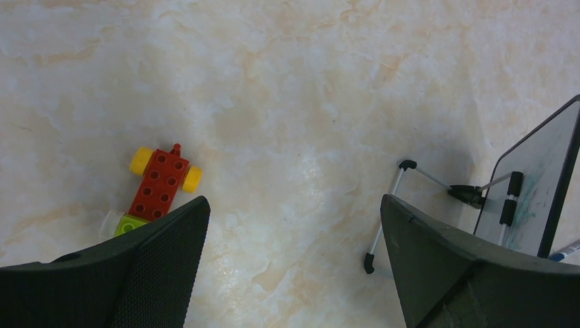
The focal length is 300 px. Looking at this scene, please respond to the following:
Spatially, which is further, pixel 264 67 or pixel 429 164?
pixel 429 164

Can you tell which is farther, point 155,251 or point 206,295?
point 206,295

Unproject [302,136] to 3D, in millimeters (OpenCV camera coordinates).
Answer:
(9, -33, 356)

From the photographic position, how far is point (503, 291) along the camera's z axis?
6.1 cm

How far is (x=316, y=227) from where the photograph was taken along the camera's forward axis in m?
0.358

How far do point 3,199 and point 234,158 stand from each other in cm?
20.4

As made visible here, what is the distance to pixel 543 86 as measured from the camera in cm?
52.5

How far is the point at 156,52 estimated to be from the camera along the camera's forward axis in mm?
302

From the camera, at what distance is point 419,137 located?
0.419 m

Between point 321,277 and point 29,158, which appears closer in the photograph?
point 29,158

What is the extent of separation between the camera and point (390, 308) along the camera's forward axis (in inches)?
15.40

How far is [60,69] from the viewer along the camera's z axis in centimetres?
27.2

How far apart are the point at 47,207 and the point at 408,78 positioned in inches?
17.50

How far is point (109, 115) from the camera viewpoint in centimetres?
28.5

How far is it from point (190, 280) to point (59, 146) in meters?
0.240

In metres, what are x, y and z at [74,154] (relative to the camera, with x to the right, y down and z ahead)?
(-0.207, -0.009, 0.274)

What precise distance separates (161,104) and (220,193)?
10.9 centimetres
